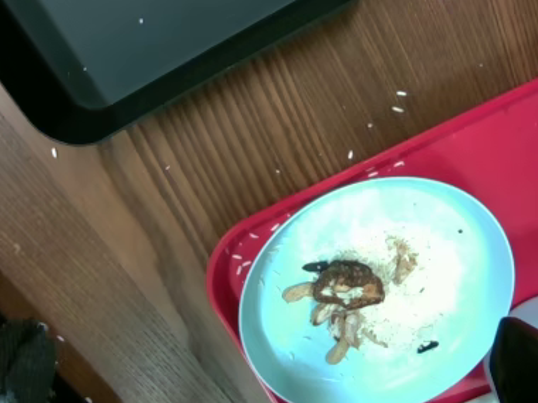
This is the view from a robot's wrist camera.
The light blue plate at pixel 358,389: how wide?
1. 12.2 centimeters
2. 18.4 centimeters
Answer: 2
